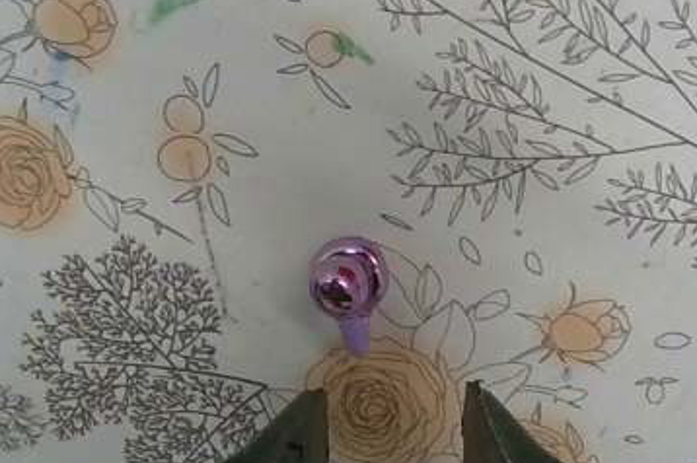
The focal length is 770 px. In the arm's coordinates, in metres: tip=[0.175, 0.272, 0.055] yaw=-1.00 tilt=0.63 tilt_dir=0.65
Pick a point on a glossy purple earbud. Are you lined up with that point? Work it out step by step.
Glossy purple earbud: pixel (347, 271)
Where the gripper would land if lowered vertically: (406, 345)
Offset right in the image ≈ -0.013 m
Offset up in the image ≈ 0.021 m
Image right, in the arm's axes = (cos(yaw), sin(yaw)) = (cos(-1.00), sin(-1.00)) = (0.540, -0.841)
Image up, in the arm's axes = (-sin(yaw), cos(yaw)) = (0.841, 0.540)
Move = offset right × image right + offset up × image up = -0.013 × (0.540, -0.841) + 0.021 × (0.841, 0.540) = (0.011, 0.022) m
Goal = tip + move = (0.175, 0.272) + (0.011, 0.022) = (0.186, 0.294) m
Length of the move = √(0.011² + 0.022²) = 0.025 m
Lined up (within 0.02 m)? 0.025 ≥ 0.02, so no
